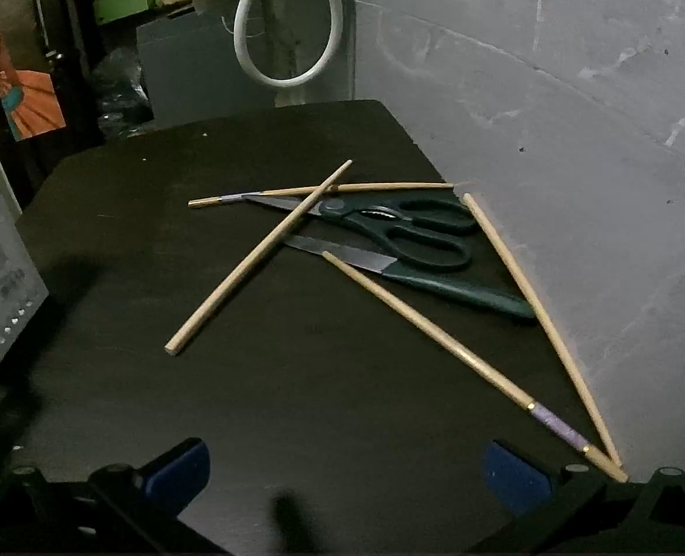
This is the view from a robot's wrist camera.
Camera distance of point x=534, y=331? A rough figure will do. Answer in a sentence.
Point x=534, y=331 sits about 0.25 meters away.
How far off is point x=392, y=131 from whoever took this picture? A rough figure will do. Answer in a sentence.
The depth is 0.49 meters.
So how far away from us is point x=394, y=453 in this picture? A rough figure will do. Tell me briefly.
Around 0.20 meters.
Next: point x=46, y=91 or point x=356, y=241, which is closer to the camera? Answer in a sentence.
Point x=356, y=241 sits closer.
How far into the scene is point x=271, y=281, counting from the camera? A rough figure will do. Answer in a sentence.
It's 0.29 meters away.
